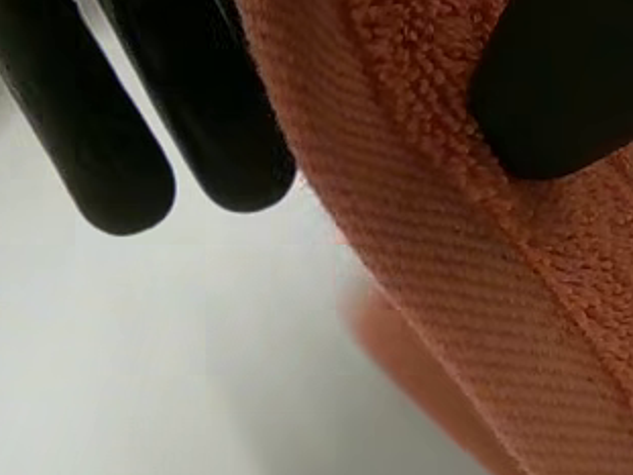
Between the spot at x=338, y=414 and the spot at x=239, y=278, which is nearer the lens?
the spot at x=338, y=414
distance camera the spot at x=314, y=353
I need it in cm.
27.9 centimeters
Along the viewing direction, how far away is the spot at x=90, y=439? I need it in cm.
31.8 centimeters
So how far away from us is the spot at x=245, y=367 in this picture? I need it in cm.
29.4 centimeters
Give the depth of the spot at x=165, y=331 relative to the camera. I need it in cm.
33.3 centimeters
